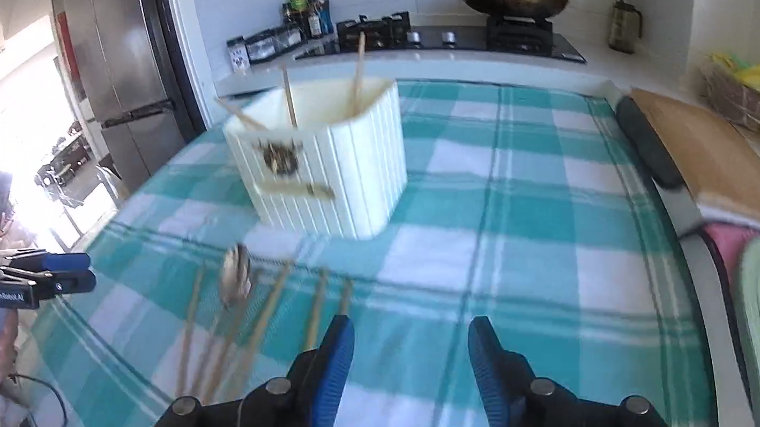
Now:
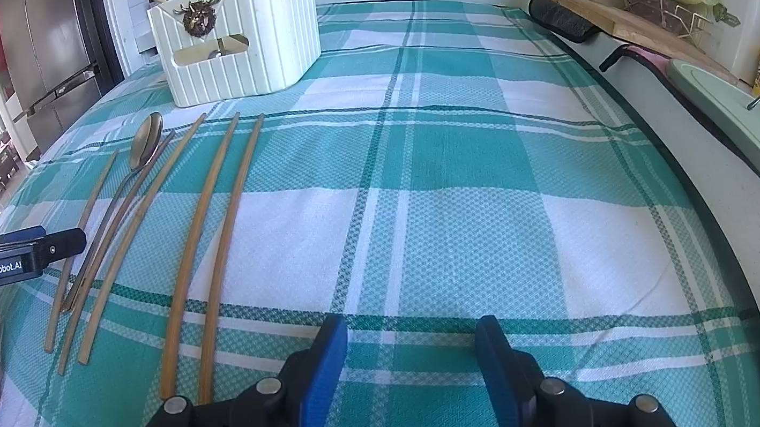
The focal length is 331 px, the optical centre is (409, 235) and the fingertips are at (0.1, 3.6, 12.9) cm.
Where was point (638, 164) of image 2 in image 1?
[677, 377]
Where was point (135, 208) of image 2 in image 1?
[237, 362]
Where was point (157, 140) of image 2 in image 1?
[246, 277]
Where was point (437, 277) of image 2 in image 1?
out of view
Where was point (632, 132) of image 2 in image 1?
[685, 328]
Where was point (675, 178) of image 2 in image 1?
[706, 388]
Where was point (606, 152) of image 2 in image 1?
[653, 363]
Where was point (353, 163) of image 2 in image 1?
[433, 372]
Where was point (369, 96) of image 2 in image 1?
[453, 272]
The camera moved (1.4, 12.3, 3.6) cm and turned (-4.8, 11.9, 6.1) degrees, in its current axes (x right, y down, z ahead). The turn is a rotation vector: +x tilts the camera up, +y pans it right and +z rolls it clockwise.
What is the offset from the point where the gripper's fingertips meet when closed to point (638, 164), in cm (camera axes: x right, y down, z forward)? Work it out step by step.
Match in image 1: (677, 377)
Lens distortion: too large to triangulate
Depth ≈ 19.4 cm
Right of the camera ≈ 16.7 cm
Down from the camera ≈ -5.2 cm
Offset = (right, down, depth) − fingertips = (16.7, -5.2, 19.4) − (0.1, 3.6, 12.9) = (16.6, -8.8, 6.5) cm
Between the fingers? no
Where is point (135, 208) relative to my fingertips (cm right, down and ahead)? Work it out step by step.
Match in image 1: (237, 362)
Lens distortion: too large to triangulate
Depth ≈ 17.3 cm
Right of the camera ≈ -19.3 cm
Down from the camera ≈ -1.9 cm
Offset = (right, down, depth) − fingertips = (-19.3, -1.9, 17.3) − (0.1, 3.6, 12.9) = (-19.4, -5.5, 4.4) cm
Between the fingers? no
